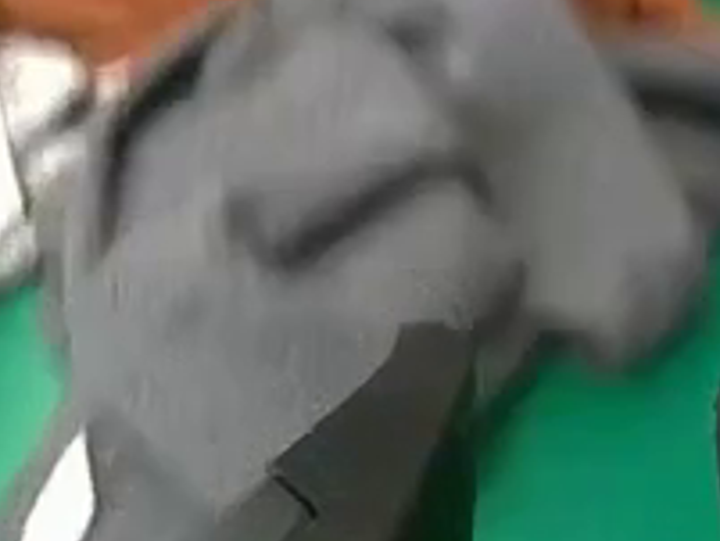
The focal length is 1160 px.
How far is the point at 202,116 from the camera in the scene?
1.149 feet

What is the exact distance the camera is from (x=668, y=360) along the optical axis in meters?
0.306

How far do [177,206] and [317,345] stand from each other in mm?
61

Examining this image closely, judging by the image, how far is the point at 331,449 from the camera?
0.260ft

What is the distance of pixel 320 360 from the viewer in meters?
0.297

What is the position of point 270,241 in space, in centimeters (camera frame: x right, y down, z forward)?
(-2.3, -0.8, 30.9)

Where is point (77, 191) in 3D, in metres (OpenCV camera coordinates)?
(-0.082, -0.024, 0.351)

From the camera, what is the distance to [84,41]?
48.7cm

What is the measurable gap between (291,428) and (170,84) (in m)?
0.132

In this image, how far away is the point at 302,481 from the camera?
75 millimetres

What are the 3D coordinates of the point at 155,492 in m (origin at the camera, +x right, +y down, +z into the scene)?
(-0.047, 0.052, 0.283)

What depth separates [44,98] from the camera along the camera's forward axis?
1.453 ft

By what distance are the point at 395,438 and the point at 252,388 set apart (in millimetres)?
220

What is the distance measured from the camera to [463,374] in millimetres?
94

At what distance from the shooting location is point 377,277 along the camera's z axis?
0.304 m

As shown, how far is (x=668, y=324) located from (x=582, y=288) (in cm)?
2.5

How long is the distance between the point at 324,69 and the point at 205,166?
0.044 metres

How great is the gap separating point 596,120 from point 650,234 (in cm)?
3.7
